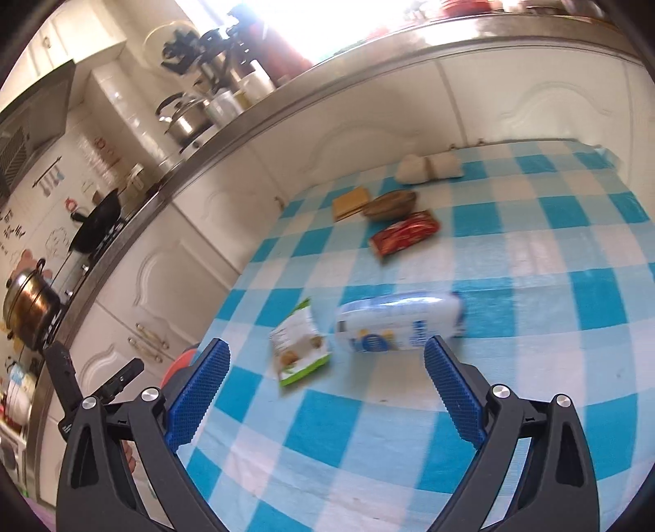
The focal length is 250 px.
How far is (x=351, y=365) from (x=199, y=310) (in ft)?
2.43

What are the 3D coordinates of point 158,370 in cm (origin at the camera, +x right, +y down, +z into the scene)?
(-53.5, 31.2, 61.3)

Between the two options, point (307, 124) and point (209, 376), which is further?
point (307, 124)

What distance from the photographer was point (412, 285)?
8.88 inches

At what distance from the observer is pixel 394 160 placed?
418 mm

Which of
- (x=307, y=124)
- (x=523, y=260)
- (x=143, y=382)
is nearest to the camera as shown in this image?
(x=523, y=260)

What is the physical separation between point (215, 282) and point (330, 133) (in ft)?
2.17

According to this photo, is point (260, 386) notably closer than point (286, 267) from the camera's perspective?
Yes

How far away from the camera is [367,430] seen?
0.15m

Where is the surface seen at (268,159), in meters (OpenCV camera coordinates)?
(-0.131, -0.240, 0.496)

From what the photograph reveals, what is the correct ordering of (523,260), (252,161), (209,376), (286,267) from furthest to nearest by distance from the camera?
(252,161), (286,267), (523,260), (209,376)

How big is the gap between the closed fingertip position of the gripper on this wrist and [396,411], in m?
0.08

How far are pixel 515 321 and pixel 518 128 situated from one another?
0.35m

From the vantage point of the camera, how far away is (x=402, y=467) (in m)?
0.12

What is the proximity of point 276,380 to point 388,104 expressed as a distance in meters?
0.42

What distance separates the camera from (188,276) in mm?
752

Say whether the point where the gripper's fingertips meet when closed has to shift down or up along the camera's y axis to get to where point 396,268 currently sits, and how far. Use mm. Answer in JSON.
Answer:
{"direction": "up", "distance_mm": 40}

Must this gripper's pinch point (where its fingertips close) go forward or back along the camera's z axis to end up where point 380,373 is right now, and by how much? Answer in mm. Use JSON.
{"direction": "forward", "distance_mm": 52}

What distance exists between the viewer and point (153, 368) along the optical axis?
60.0 centimetres

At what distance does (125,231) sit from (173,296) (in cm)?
26.3

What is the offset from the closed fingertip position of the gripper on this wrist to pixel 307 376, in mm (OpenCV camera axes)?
(-20, 57, 82)

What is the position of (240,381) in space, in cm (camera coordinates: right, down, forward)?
(-9.5, 11.9, 24.3)

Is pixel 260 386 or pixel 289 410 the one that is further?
pixel 260 386

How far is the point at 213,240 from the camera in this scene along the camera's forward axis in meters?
0.81

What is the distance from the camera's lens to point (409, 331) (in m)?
0.16

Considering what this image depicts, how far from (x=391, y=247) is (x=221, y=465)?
0.933ft

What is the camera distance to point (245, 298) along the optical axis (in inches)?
13.68
